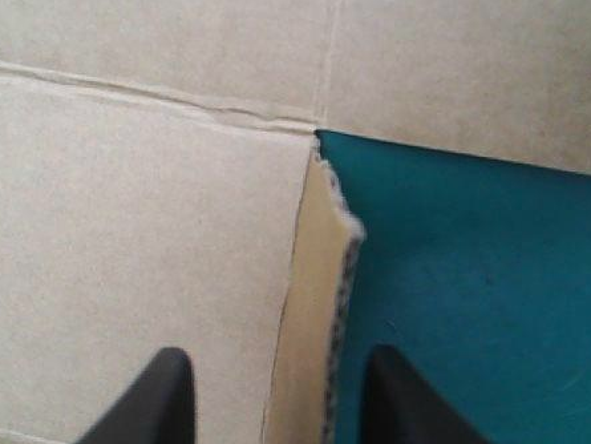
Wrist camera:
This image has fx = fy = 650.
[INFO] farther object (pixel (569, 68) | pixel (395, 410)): pixel (569, 68)
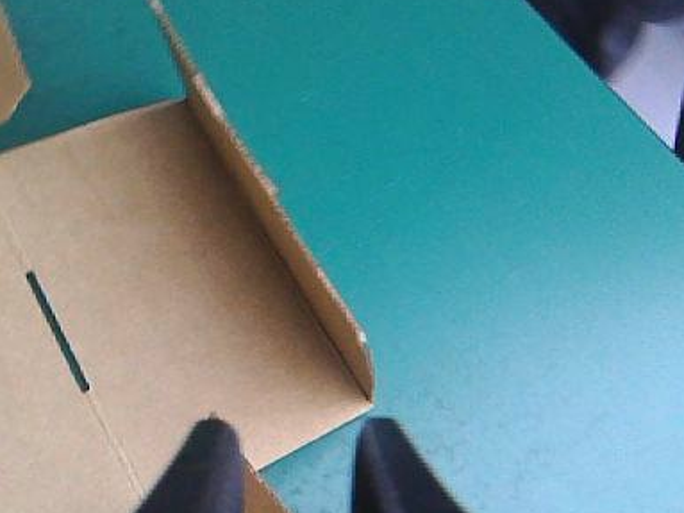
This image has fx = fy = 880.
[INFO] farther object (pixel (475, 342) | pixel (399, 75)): pixel (399, 75)
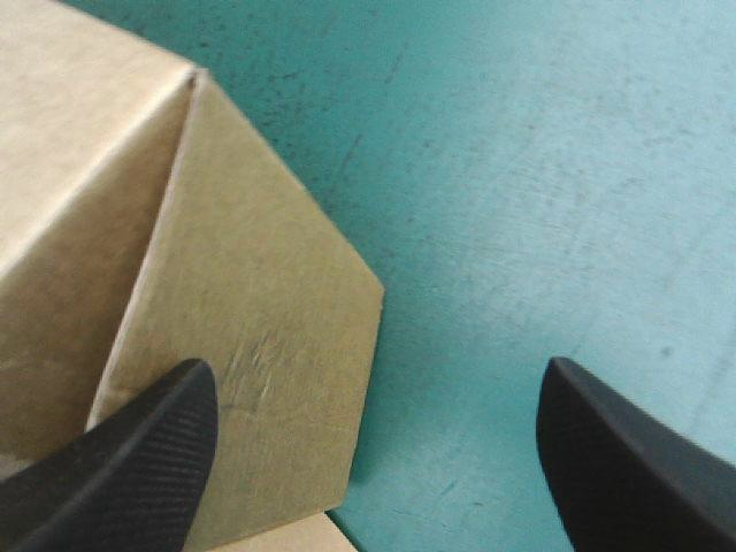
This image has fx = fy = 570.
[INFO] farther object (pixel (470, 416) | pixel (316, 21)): pixel (316, 21)
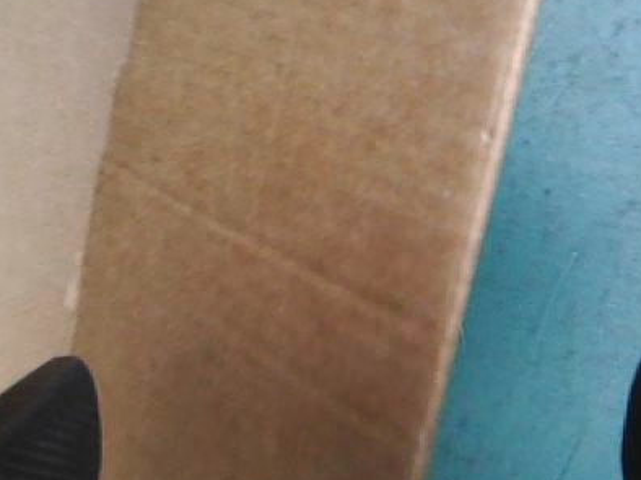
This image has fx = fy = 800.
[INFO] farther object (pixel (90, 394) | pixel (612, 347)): pixel (612, 347)
